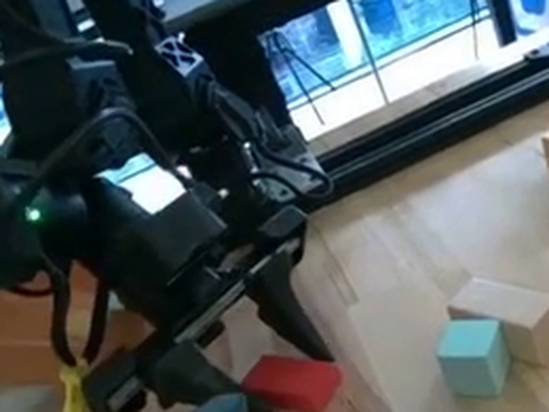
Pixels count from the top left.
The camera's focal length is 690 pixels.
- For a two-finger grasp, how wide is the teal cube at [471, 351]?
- My estimate is 3.9 centimetres.
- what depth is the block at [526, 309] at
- Approximately 37.4 centimetres.
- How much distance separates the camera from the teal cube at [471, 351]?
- It's roughly 36.3 centimetres from the lens.
